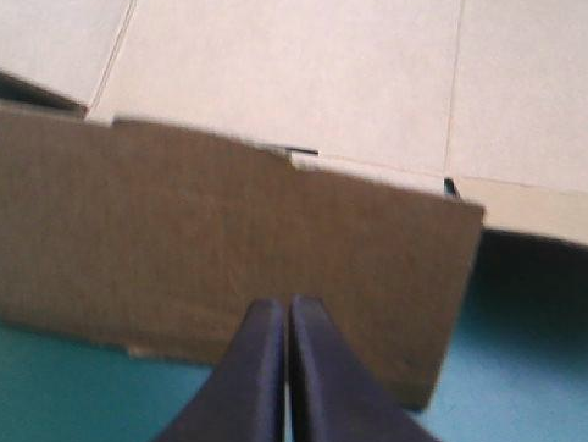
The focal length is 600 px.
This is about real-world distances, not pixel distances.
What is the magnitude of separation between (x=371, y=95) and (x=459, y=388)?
0.143 metres

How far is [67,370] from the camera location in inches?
9.54

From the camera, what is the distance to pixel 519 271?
0.266 metres

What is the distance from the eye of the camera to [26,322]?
248mm

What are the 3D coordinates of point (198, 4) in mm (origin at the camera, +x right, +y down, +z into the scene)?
(-52, -119, 324)

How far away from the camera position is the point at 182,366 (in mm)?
245

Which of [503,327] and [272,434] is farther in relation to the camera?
[503,327]

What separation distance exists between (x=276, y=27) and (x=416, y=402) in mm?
199

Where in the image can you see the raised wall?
[201,228]

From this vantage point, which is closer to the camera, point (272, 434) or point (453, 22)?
point (272, 434)

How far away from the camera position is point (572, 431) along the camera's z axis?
0.238 metres

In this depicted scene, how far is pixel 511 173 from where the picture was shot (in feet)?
0.933

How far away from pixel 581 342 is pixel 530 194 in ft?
0.216

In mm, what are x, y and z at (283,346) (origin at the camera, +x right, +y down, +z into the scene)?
(-2, 21, 102)

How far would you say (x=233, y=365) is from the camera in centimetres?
9.1

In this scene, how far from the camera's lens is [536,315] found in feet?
0.845

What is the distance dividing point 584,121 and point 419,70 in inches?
3.29
